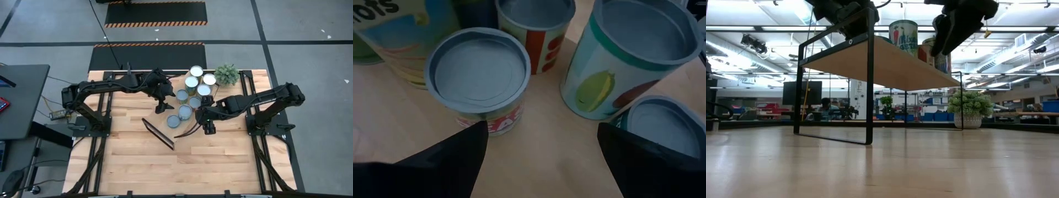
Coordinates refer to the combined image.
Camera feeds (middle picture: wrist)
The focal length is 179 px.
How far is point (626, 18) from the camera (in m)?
0.12
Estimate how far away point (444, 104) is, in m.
0.10
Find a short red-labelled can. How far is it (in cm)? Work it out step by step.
Pixel: (478, 77)
Edge pixels: (426, 68), (525, 89)
Span in pixels = √((525 − 426)² + (89 − 68)²) = 101 px
True span ≈ 6.0 cm
Depth = focal length × true span / span in pixels = 179 × 6.0 / 101 = 10.6 cm
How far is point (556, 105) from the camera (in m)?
0.16
